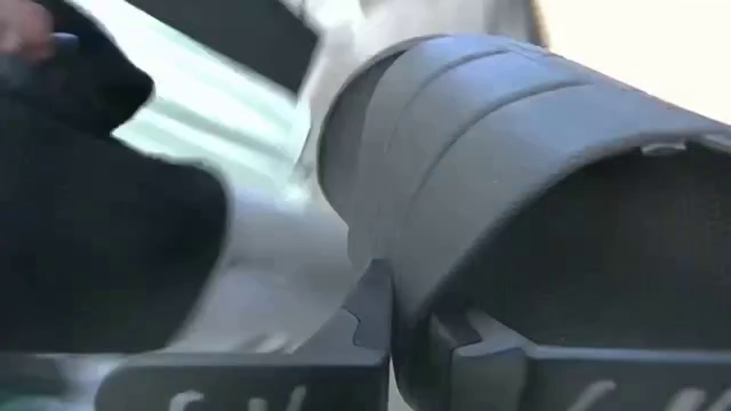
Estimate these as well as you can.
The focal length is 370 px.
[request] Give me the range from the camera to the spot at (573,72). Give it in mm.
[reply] 99mm
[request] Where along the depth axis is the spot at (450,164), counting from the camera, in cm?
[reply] 9.0cm
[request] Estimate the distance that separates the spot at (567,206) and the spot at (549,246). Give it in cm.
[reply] 1.7cm
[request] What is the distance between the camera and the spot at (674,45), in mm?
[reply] 328mm
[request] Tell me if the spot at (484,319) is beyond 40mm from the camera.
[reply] yep
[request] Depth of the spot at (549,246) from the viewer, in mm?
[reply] 140mm
